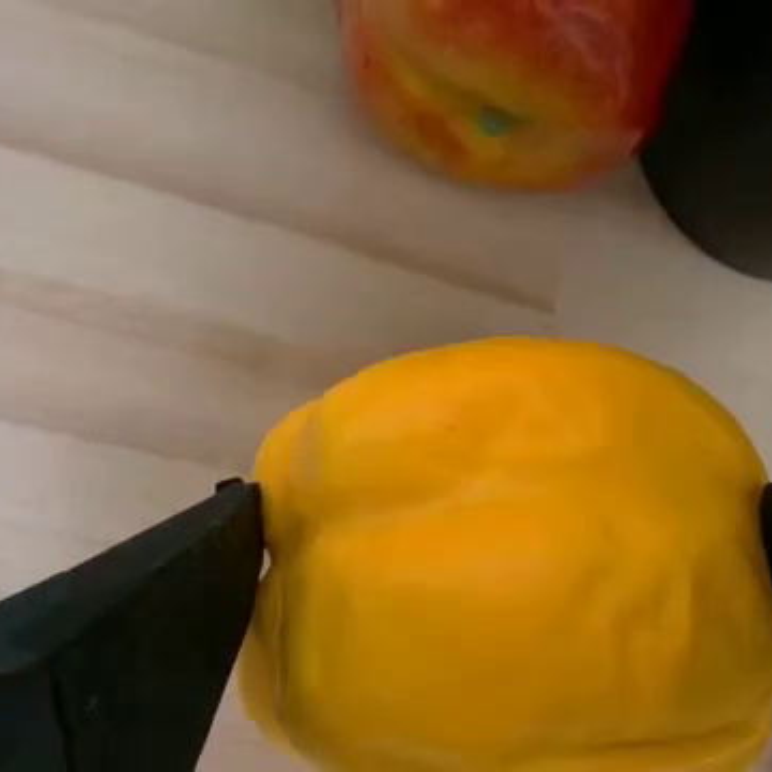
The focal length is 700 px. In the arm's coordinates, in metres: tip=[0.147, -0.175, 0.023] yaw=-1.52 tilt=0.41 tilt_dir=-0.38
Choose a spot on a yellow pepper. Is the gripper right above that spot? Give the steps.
Yellow pepper: at (513, 558)
Going straight down, the gripper lands at: (524, 507)
Error right in the image ≈ -0.006 m
Error up in the image ≈ -0.004 m
Image right, in the arm's axes = (cos(yaw), sin(yaw)) = (cos(-1.52), sin(-1.52)) = (0.051, -0.999)
Image up, in the arm's axes = (-sin(yaw), cos(yaw)) = (0.999, 0.051)
Move = error right * image right + error up * image up = -0.006 * (0.051, -0.999) + (-0.004) * (0.999, 0.051) = (-0.004, 0.006) m
Target = tip + move = (0.147, -0.175) + (-0.004, 0.006) = (0.143, -0.169) m
Length of the move = sqrt((-0.004)^2 + 0.006^2) = 0.007 m
Lined up (within 0.02 m)? 0.007 < 0.02, so yes
